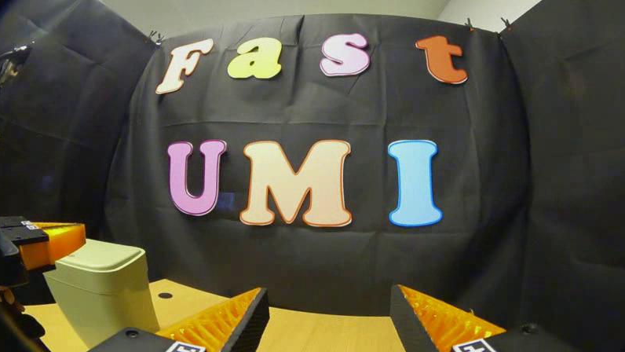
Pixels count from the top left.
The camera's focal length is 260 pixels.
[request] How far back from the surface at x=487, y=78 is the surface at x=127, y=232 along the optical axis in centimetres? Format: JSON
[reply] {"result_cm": 23.0}
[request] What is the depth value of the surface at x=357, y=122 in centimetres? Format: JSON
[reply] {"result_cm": 80.2}
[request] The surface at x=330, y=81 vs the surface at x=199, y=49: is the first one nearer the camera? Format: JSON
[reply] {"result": true}
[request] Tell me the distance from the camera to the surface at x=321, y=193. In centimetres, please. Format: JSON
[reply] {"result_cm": 78.0}
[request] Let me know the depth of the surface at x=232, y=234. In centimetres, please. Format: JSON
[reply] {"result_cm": 83.0}
